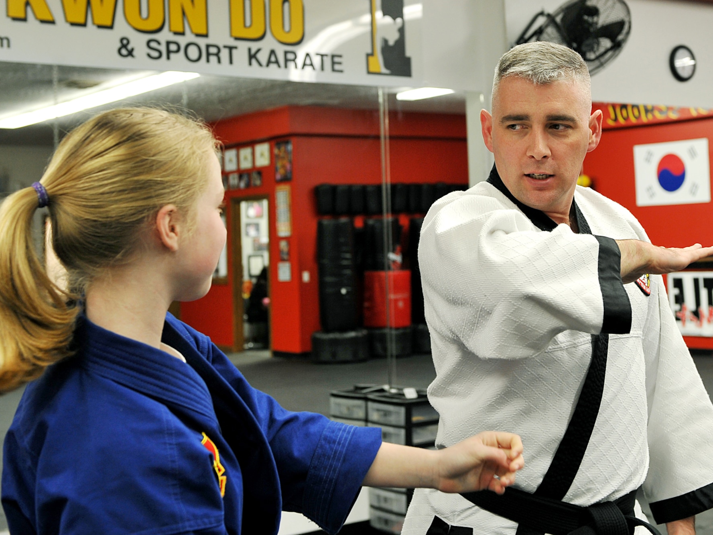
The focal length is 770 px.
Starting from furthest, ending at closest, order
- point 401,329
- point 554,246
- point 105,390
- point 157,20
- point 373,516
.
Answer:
1. point 401,329
2. point 373,516
3. point 157,20
4. point 554,246
5. point 105,390

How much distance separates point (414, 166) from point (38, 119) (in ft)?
14.0

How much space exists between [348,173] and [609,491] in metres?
6.66

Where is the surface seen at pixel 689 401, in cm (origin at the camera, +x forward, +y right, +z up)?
(151, 65, -26)

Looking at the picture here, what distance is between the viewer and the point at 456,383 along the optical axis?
4.17 ft

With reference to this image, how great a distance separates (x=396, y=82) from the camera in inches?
148

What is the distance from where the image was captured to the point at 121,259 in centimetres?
91

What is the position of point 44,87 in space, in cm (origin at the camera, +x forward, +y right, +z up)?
(359, -145, 84)

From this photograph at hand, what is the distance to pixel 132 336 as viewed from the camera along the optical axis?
91 centimetres

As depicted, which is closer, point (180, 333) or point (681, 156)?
point (180, 333)

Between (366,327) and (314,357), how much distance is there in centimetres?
70

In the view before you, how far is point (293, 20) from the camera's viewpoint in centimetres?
355

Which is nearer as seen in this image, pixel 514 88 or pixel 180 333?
pixel 180 333

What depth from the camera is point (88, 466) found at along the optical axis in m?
0.78

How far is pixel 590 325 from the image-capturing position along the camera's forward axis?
0.99m

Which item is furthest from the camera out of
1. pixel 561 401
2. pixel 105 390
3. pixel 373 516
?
pixel 373 516

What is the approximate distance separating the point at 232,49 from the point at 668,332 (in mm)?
2429

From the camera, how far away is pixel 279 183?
27.4ft

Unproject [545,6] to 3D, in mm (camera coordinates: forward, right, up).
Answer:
(4340, 1068, 1470)

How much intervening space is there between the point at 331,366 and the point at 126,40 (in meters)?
4.15

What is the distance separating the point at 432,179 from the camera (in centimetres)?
771

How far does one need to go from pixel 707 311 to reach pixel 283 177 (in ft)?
15.3

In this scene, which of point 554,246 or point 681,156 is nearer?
point 554,246
